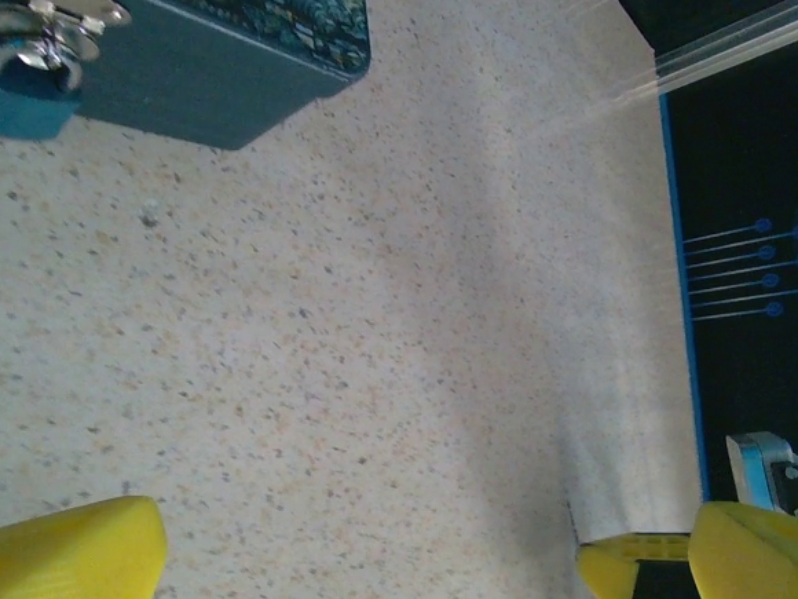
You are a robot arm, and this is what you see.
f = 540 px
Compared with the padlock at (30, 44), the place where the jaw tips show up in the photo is lower.
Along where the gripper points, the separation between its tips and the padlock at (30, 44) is 3.2 inches.
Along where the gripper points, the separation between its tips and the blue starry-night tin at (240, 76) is 4.4 inches.
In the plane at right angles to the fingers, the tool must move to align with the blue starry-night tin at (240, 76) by 2.3 inches to the left and 2.7 inches up.
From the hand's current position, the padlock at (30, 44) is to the left.
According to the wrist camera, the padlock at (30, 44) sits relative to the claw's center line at 3.0 inches up.
